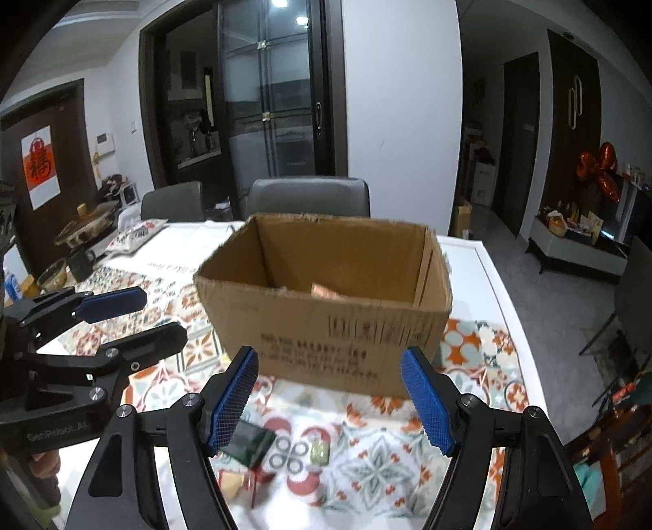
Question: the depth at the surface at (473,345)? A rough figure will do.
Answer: 32 centimeters

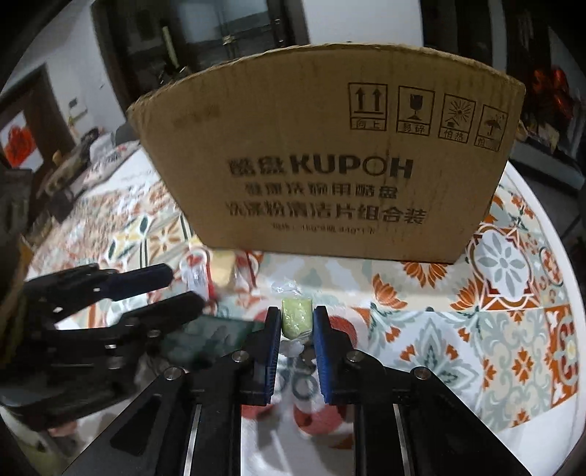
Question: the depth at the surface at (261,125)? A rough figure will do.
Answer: 10 centimeters

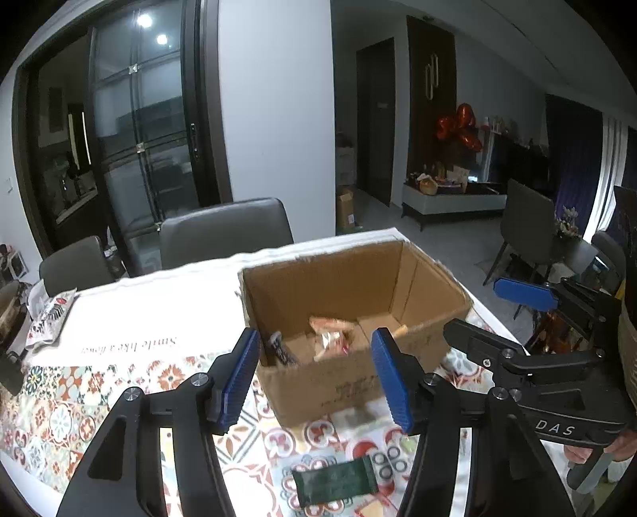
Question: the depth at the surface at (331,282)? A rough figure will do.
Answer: 33 centimeters

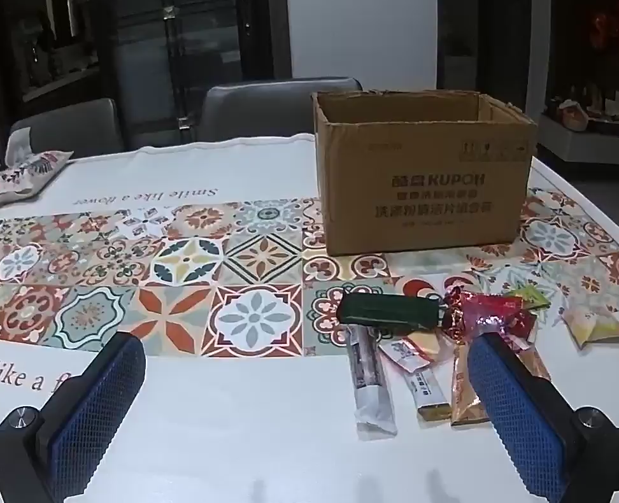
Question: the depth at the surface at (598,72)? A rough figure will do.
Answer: 198 centimeters

